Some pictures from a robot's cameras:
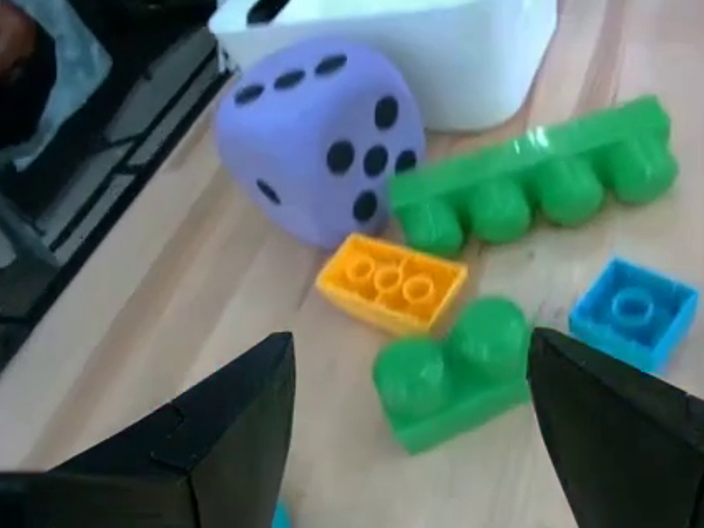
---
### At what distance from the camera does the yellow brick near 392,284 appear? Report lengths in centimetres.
Approx. 24.2 centimetres.

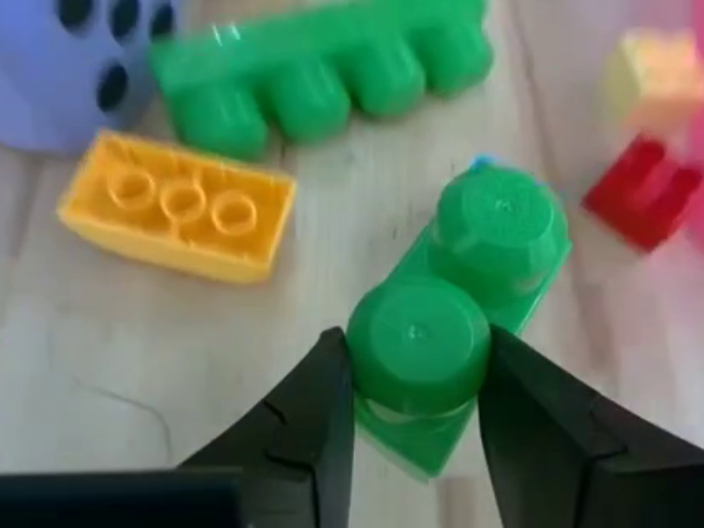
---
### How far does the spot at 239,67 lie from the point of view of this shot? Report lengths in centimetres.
Approx. 17.7 centimetres.

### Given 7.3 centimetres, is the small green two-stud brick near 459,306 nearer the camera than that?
No.

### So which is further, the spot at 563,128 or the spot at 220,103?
The spot at 563,128.

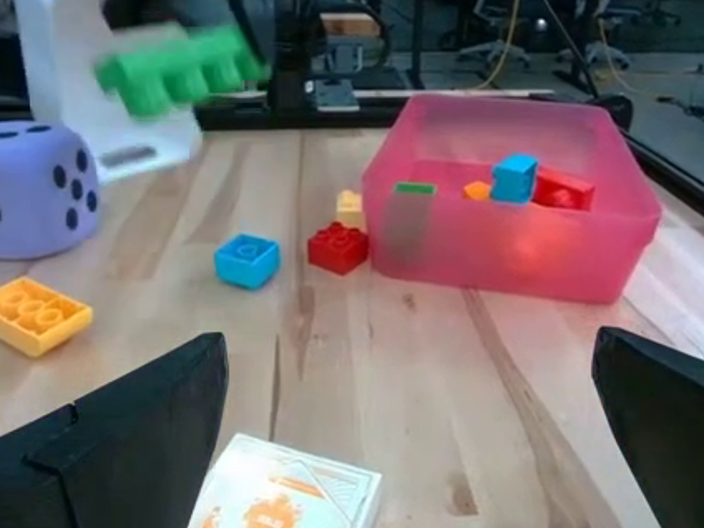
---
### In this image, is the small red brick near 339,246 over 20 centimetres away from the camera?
Yes.

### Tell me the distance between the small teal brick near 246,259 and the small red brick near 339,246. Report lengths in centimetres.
Approx. 6.3 centimetres.

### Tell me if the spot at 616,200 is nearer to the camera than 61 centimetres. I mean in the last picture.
Yes.

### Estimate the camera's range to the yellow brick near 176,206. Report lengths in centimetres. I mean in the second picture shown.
Approx. 16.6 centimetres.

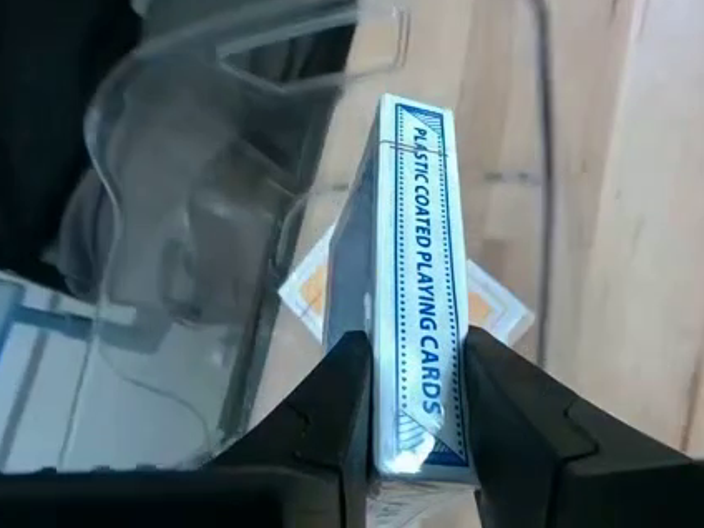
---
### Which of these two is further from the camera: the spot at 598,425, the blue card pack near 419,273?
The blue card pack near 419,273.

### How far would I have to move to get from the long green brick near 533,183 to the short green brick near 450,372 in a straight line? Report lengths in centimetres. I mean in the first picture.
Approx. 10.1 centimetres.

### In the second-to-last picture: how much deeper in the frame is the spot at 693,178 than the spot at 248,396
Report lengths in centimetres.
Approx. 20.1 centimetres.

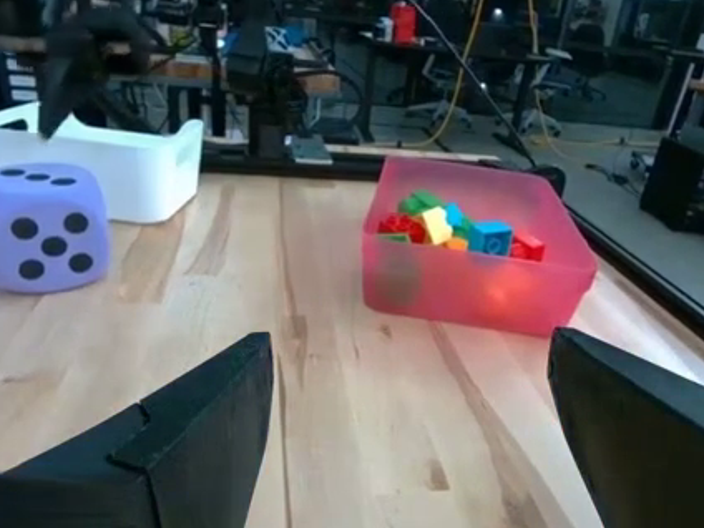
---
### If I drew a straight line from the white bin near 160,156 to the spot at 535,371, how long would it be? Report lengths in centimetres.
Approx. 39.3 centimetres.

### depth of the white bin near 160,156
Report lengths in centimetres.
Approx. 52.9 centimetres.

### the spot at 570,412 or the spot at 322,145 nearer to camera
The spot at 570,412.

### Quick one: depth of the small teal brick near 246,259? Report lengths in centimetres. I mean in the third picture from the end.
Approx. 35.5 centimetres.

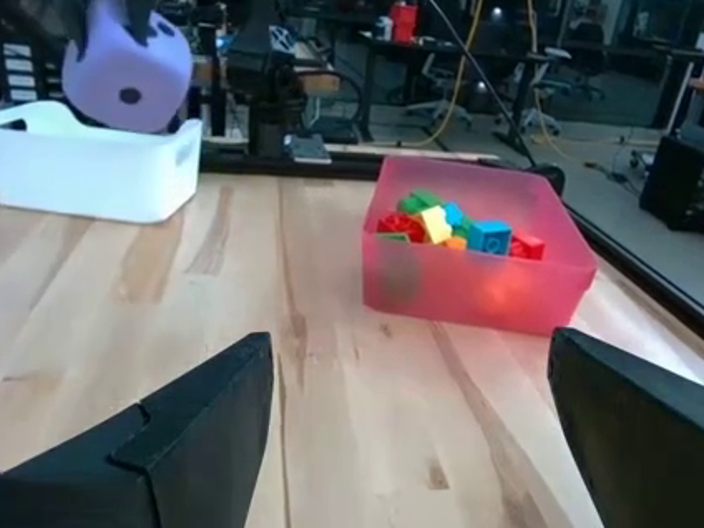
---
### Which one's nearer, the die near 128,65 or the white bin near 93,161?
The die.

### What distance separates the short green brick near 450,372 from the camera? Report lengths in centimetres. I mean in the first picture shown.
Approx. 19.0 centimetres.

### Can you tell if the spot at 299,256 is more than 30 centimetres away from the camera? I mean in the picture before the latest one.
Yes.

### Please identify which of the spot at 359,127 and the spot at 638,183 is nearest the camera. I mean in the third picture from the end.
The spot at 638,183.

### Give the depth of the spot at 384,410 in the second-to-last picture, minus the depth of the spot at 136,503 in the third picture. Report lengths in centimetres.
27.0 centimetres.

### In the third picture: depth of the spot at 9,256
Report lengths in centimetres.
Approx. 38.6 centimetres.

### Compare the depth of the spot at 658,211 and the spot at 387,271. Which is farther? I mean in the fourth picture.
The spot at 658,211.

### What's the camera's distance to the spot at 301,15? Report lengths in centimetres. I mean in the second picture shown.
Approx. 18.8 centimetres.

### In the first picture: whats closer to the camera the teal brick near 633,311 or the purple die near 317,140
The teal brick.

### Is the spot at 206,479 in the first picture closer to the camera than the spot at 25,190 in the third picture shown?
Yes.

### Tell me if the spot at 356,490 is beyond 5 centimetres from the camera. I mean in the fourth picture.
Yes.

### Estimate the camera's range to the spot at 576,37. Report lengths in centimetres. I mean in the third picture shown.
Approx. 362.2 centimetres.

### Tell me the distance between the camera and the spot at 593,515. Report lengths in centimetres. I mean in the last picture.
Approx. 28.9 centimetres.

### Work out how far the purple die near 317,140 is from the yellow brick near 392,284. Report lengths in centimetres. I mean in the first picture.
Approx. 7.1 centimetres.

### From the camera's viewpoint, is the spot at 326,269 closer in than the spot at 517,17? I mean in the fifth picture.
Yes.

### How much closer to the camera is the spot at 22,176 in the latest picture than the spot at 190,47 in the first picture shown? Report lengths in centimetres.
231.8 centimetres.

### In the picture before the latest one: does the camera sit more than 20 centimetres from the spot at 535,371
Yes.

